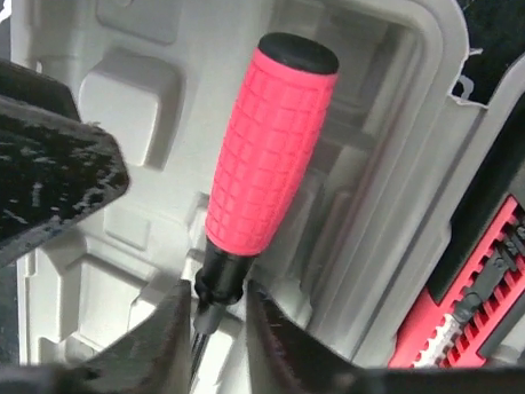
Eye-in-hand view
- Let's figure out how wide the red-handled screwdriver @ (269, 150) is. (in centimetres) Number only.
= 2.2
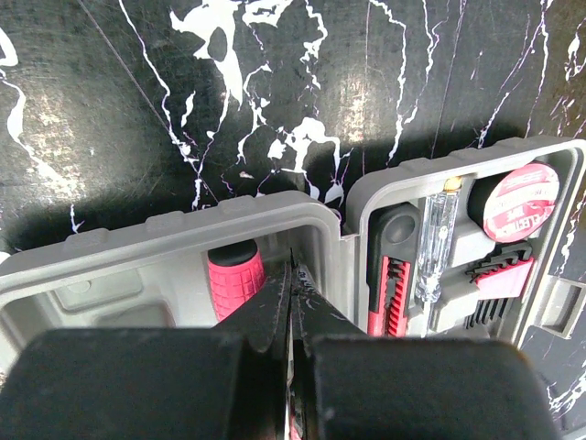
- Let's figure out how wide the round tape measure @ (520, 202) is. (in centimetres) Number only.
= 4.4
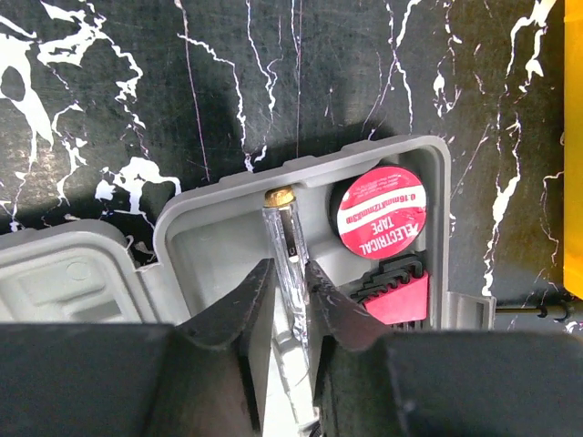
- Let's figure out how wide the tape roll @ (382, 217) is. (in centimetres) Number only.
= 4.1
